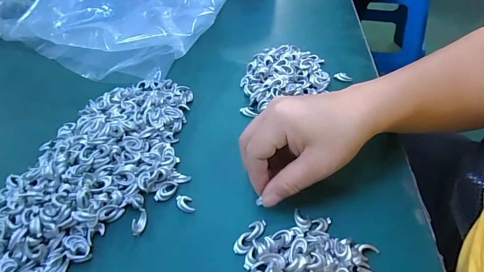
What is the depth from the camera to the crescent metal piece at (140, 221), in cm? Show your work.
Opposite edges: (142, 208), (136, 235)
True size parallel to the image plane ≈ 2.5 cm
Size in pixels = √((142 - 136)² + (235 - 208)²) = 28 px
Focal length ≈ 320 px
Depth = focal length · true size / size in pixels = 320 · 2.5 / 28 = 28.6 cm
